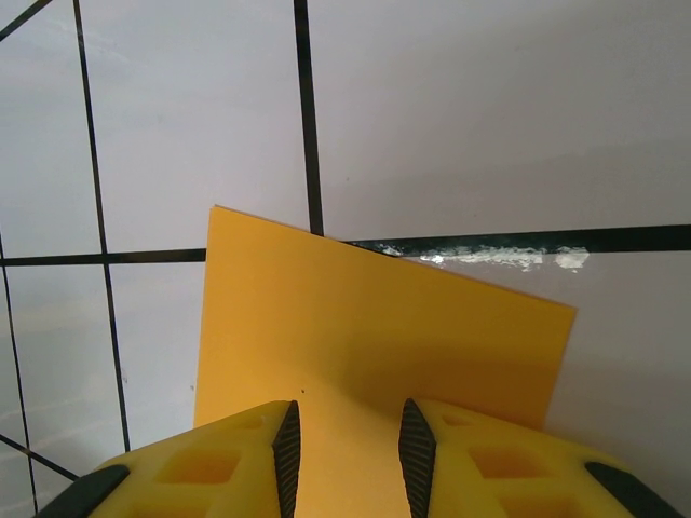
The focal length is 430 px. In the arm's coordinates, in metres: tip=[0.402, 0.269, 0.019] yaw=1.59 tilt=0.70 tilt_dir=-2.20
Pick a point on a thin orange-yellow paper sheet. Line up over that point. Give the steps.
Thin orange-yellow paper sheet: at (339, 328)
Spot straight below the gripper: (371, 409)
Offset right in the image: about -0.009 m
Offset up in the image: about 0.018 m
Image right, in the arm's axes = (cos(yaw), sin(yaw)) = (cos(1.59), sin(1.59)) = (-0.019, 1.000)
Image up, in the arm's axes = (-sin(yaw), cos(yaw)) = (-1.000, -0.019)
Move = offset right * image right + offset up * image up = -0.009 * (-0.019, 1.000) + 0.018 * (-1.000, -0.019) = (-0.018, -0.009) m
Goal = tip + move = (0.402, 0.269) + (-0.018, -0.009) = (0.384, 0.260) m
Distance to move = sqrt((-0.018)^2 + (-0.009)^2) = 0.02012 m
Lined up before moving (within 0.02 m)? 0.02012 >= 0.02, so no
